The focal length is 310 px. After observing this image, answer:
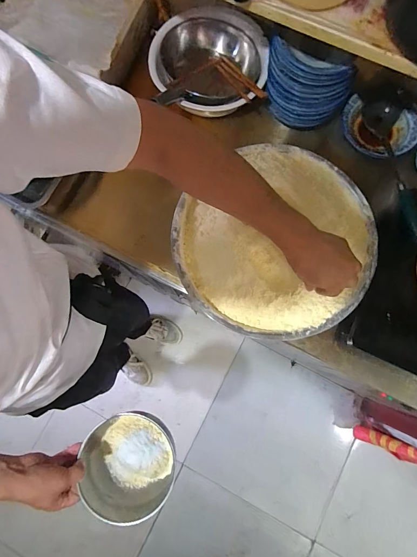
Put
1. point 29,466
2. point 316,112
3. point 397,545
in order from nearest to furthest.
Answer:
1. point 29,466
2. point 316,112
3. point 397,545

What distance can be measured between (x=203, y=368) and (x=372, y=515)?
95.2 centimetres

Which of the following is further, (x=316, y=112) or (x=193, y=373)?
(x=193, y=373)

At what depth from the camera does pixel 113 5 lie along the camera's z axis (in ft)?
2.380

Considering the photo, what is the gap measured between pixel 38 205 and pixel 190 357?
3.112 feet

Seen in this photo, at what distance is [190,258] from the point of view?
1.914 feet

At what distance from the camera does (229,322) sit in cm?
53.5

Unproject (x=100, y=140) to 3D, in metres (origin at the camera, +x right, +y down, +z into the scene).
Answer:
(-0.106, -0.136, 0.302)

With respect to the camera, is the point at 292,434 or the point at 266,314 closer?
the point at 266,314

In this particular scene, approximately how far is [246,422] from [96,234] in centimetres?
110.9

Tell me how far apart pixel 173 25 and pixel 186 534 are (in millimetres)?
1783

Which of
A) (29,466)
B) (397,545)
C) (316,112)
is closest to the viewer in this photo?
(29,466)

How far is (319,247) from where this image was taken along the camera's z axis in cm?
39.0

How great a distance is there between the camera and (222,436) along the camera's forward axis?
1.360m

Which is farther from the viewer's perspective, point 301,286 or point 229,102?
point 229,102

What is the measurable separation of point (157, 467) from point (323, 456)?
1.089 m

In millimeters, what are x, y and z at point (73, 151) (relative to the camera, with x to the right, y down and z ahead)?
(-134, -125, 302)

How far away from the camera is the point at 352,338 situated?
0.600 m

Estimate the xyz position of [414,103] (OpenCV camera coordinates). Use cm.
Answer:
(46.0, -39.1, 68.4)

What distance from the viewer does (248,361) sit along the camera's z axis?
55.89 inches

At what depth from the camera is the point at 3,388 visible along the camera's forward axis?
0.413 metres

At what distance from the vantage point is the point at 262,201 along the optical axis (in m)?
0.360

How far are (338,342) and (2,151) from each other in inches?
24.68
